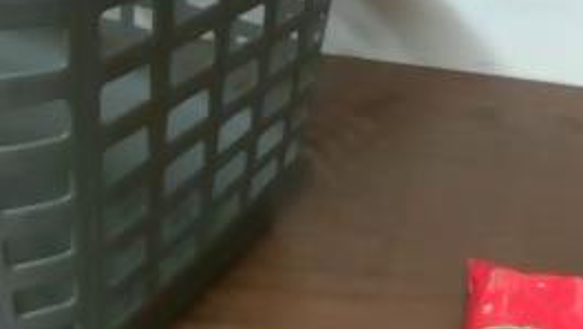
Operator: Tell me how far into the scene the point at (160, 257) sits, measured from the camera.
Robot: 29.7 cm
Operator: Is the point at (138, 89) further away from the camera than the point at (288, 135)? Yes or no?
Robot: no
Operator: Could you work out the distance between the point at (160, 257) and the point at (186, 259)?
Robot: 2.0 cm
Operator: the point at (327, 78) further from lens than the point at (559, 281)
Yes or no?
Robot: yes
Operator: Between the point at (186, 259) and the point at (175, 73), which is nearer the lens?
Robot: the point at (175, 73)
